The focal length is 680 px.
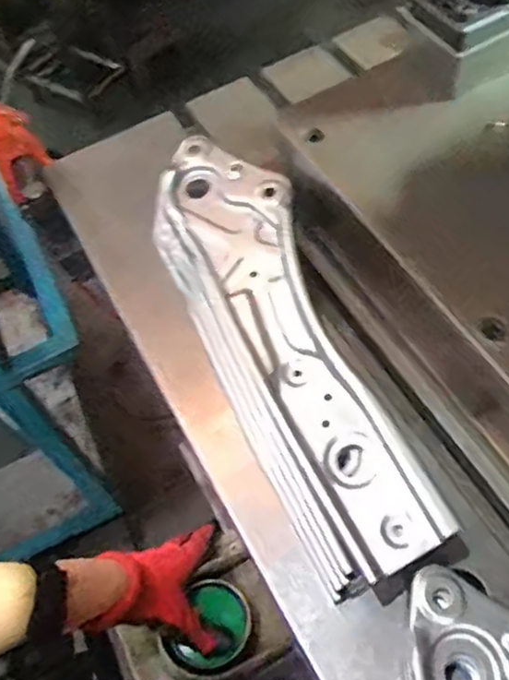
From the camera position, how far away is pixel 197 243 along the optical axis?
0.63m

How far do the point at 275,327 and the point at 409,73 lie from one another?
0.27 metres

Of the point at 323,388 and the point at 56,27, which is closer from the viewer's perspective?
the point at 323,388

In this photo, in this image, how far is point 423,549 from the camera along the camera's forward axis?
489 mm

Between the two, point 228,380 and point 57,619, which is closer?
point 57,619

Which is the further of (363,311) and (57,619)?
(363,311)

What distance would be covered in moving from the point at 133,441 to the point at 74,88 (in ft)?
5.17

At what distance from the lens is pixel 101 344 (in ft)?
5.46

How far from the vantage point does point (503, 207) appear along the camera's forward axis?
60.0cm

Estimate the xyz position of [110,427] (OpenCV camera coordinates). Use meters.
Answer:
(-0.337, 0.201, 1.678)

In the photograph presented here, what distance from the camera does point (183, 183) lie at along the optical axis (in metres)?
0.68

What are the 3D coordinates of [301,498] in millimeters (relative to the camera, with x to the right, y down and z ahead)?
(37, 123, 553)

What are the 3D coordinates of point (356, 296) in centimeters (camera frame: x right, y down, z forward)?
(9.8, -4.2, 65.1)

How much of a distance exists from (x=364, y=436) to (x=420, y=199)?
0.715 feet

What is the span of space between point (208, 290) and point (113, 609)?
0.877ft

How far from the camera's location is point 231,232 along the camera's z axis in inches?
24.96

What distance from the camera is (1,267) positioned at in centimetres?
169.9

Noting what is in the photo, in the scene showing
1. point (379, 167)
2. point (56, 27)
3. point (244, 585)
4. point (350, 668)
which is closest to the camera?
point (350, 668)

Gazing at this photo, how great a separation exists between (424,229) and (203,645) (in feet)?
1.34

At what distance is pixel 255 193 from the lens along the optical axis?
644mm

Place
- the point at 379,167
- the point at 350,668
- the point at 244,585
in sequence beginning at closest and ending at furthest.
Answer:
the point at 350,668 → the point at 379,167 → the point at 244,585

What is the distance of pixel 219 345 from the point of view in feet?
2.02

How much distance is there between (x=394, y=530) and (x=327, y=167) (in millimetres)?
313
